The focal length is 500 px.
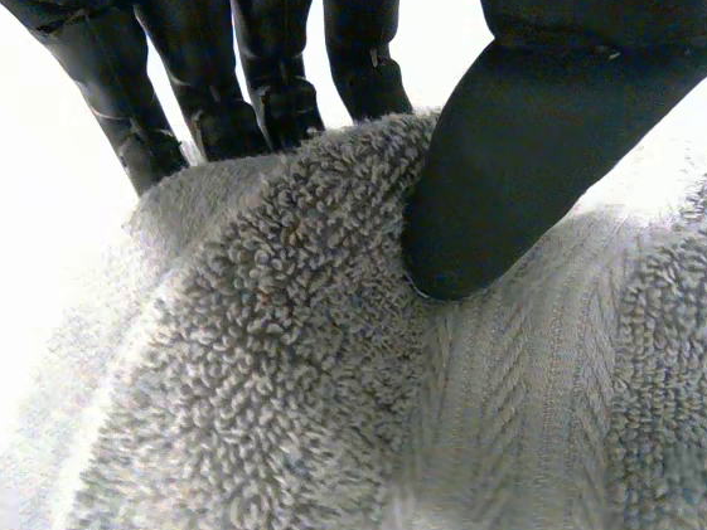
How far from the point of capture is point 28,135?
61.1 centimetres

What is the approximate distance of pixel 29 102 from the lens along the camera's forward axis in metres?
0.616

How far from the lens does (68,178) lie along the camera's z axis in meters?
0.560

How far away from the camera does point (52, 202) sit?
53.7cm
